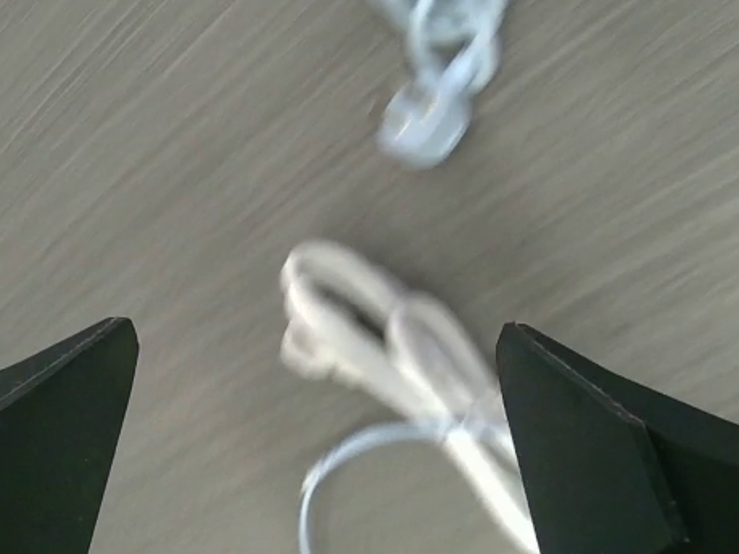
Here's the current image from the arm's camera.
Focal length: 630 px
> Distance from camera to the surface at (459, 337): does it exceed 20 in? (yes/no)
No.
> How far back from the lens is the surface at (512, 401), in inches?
The surface at (512, 401) sits about 5.6 in away.
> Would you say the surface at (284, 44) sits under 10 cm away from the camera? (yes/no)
No.
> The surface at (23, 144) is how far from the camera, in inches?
About 15.1 in from the camera.
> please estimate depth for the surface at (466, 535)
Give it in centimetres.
The surface at (466, 535) sits about 29.1 cm away.
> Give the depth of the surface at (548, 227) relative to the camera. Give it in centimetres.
Approximately 27.3 cm.
